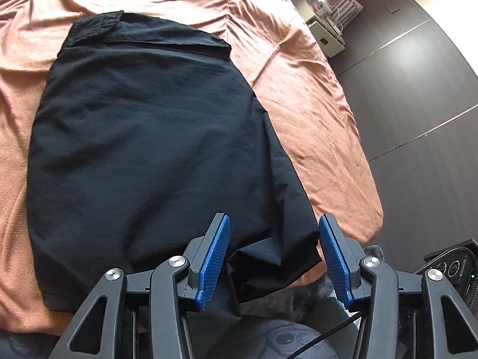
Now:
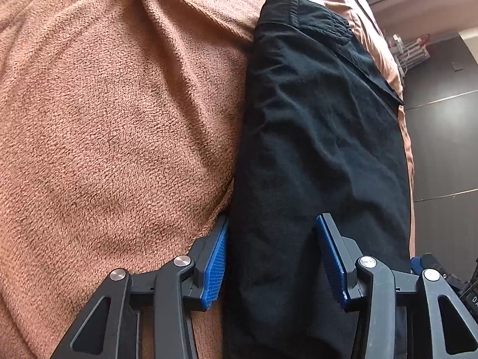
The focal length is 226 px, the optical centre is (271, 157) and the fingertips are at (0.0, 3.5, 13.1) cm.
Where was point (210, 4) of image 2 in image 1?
[35, 58]
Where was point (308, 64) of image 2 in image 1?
[67, 67]
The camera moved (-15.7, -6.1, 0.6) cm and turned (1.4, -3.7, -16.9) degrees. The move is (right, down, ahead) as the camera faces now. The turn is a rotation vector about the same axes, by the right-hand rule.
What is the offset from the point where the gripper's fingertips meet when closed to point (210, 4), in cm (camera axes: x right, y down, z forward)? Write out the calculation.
Same point in image 1: (35, 58)
Lens distortion: too large to triangulate
Depth by eye ≈ 12.3 cm
Right of the camera ≈ -4.1 cm
Down from the camera ≈ -10.4 cm
Offset = (right, down, depth) - fingertips = (-4.1, -10.4, 12.3) - (0.0, 3.5, 13.1) = (-4.1, -13.9, -0.8) cm
Between the fingers? no
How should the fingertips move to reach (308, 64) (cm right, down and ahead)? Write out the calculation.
Same point in image 1: (67, 67)
Lens distortion: too large to triangulate
Depth by eye ≈ 13.8 cm
Right of the camera ≈ 2.4 cm
Down from the camera ≈ -6.1 cm
Offset = (right, down, depth) - fingertips = (2.4, -6.1, 13.8) - (0.0, 3.5, 13.1) = (2.4, -9.6, 0.7) cm
Between the fingers? no
